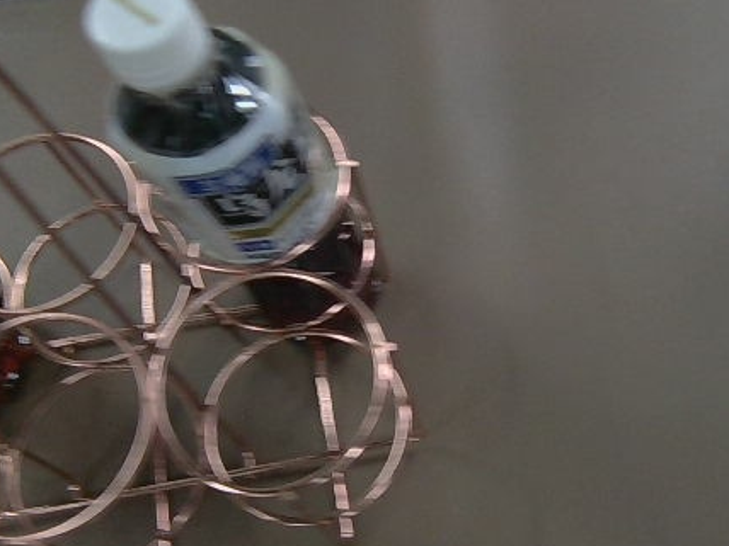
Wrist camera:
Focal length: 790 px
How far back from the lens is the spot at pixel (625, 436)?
Looks like 0.373 meters.
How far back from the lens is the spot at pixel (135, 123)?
Looks like 0.257 meters.
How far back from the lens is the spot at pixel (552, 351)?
Looks like 0.399 meters.
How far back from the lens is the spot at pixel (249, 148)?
Looks like 0.268 meters.
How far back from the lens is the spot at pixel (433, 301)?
Looks like 0.422 meters.
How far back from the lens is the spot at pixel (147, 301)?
Looks like 0.444 meters.
